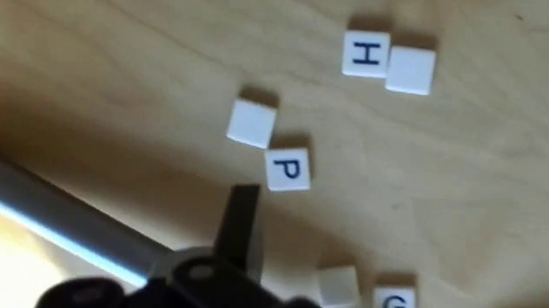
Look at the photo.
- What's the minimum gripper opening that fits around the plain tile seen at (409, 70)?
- About 1.9 centimeters.
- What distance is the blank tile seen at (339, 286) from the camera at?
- About 29.3 centimeters.
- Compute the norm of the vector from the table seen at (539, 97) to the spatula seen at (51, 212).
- About 21.2 centimeters.
